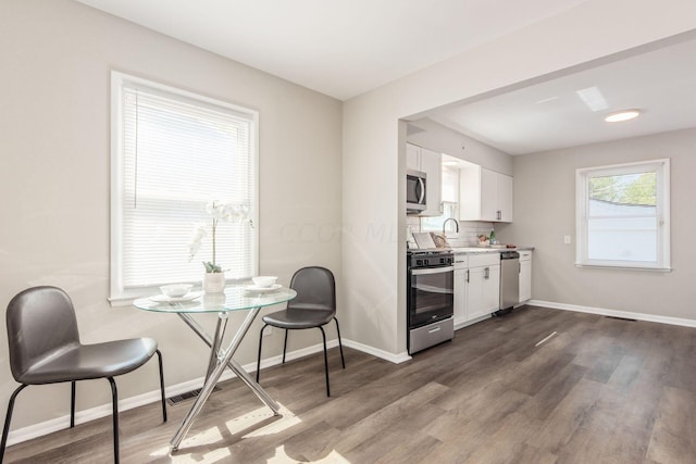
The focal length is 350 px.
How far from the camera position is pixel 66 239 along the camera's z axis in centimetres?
212

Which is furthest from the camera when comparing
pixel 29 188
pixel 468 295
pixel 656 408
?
pixel 468 295

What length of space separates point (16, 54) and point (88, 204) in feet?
2.88

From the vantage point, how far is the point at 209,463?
1769 millimetres

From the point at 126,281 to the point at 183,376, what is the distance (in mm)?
810

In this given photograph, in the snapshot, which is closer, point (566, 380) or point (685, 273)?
point (566, 380)

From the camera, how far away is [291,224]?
10.8 feet

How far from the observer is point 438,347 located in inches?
143

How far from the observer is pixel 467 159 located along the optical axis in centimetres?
489

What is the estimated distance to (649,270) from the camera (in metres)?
4.81

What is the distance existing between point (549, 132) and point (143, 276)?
16.3 feet

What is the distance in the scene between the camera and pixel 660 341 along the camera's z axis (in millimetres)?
3834

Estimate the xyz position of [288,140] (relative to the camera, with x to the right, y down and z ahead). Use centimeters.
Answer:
(-55, -84, 327)

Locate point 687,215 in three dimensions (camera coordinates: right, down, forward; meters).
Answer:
(4.37, -0.21, 4.55)

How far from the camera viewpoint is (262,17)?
2.34 metres

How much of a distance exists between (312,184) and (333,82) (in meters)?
0.97

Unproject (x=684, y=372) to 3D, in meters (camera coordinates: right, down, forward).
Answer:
(2.83, 1.18, 2.98)

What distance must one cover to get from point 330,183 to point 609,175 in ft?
14.2

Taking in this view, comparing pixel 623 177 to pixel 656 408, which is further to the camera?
pixel 623 177

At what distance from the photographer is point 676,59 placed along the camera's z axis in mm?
2766

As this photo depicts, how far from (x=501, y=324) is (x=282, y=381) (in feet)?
10.1

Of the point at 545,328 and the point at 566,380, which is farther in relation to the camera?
the point at 545,328

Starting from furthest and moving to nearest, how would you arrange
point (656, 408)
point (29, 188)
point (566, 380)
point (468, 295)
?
point (468, 295) > point (566, 380) > point (656, 408) > point (29, 188)
